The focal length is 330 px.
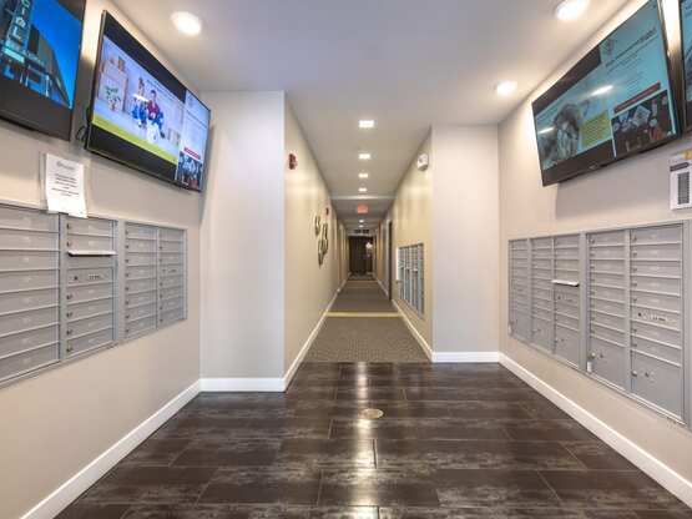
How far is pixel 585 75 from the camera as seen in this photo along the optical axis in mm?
2045

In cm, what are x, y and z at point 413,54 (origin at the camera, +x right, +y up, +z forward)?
(51, 154, 246)

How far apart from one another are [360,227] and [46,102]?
14425mm

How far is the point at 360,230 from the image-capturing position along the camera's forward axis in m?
16.5

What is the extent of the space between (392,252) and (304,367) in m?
5.30

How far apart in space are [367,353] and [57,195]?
339 cm

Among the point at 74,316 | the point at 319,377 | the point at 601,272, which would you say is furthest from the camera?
the point at 319,377

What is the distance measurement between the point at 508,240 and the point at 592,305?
1.37m

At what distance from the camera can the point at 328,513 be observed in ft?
5.34

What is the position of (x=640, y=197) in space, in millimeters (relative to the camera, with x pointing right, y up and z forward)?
(1743, 365, 1855)

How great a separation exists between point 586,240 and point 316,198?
12.8 ft

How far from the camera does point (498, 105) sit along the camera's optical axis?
326 centimetres

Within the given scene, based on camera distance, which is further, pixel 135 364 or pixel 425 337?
pixel 425 337

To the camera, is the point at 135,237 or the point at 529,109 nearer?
the point at 135,237

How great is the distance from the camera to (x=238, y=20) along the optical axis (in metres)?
2.19

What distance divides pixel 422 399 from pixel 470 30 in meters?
2.85

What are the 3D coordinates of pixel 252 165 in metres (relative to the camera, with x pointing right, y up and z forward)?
(-0.85, 0.87, 3.11)

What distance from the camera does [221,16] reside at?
216 centimetres

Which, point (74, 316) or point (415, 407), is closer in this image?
point (74, 316)

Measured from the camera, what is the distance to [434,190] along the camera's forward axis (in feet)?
12.5

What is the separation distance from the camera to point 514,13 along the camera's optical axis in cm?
202

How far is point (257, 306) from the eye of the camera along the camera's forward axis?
3134mm

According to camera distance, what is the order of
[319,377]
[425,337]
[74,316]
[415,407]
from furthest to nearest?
1. [425,337]
2. [319,377]
3. [415,407]
4. [74,316]
